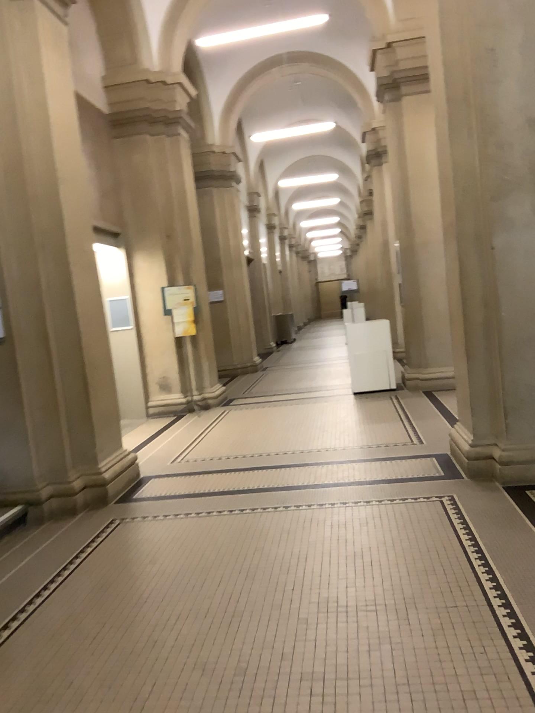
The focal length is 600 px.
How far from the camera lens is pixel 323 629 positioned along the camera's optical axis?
2.57 m

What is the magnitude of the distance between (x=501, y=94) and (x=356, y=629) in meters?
3.43

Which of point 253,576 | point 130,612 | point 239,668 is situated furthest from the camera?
point 253,576

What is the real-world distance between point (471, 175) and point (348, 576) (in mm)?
2802

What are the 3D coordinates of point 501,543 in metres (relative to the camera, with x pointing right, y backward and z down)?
(1.24, -3.19, 1.01)

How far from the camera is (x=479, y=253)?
4.14 metres

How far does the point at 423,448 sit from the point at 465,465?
65cm

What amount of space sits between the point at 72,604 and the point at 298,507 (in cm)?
162

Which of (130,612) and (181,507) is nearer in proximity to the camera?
(130,612)

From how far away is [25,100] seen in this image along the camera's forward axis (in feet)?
14.9

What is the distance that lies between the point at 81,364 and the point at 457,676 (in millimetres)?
3567

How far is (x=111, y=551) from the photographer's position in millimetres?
3695

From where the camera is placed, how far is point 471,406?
175 inches

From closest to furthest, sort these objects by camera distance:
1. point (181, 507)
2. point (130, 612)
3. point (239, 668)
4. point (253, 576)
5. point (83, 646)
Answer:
point (239, 668) < point (83, 646) < point (130, 612) < point (253, 576) < point (181, 507)

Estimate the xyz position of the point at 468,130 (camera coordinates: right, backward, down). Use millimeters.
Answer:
(1383, -4152, -1549)

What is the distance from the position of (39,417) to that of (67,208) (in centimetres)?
162

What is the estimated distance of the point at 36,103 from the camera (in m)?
4.56

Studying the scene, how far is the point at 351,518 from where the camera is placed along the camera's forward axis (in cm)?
381

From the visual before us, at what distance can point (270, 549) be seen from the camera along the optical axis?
3479 mm

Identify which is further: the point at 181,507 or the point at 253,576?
the point at 181,507

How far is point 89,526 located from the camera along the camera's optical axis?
13.7ft

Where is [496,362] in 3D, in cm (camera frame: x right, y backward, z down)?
(163, -429, 5)
